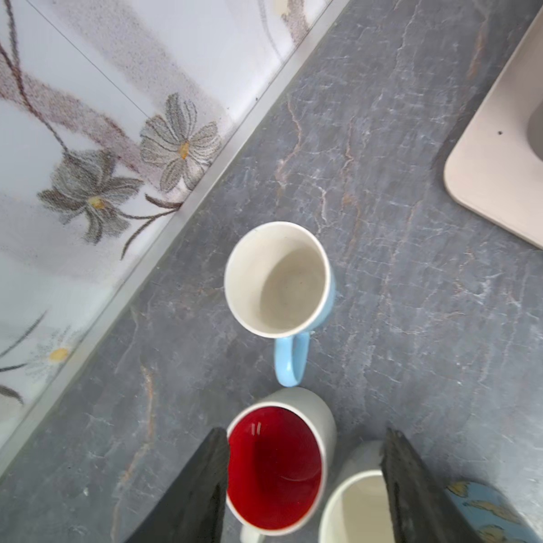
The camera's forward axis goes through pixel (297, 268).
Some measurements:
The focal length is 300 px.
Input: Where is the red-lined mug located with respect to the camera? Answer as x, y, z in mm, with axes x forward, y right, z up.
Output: (244, -26, -178)
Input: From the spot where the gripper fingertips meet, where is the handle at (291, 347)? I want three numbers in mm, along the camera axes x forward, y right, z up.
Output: (137, -12, -6)
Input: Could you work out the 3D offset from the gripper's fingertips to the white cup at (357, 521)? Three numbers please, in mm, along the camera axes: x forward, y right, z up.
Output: (114, 34, -112)
